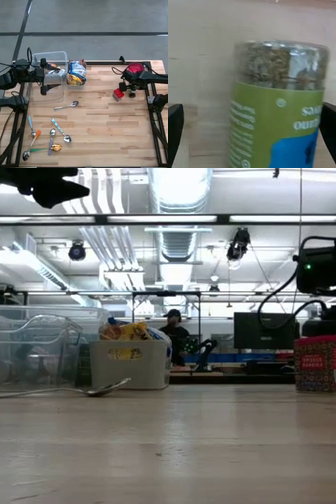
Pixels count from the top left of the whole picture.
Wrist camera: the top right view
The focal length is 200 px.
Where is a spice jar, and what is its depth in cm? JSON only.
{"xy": [279, 115], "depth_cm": 8.4}
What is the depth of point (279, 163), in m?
0.09
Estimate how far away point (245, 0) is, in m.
0.12
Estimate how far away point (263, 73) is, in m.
0.09
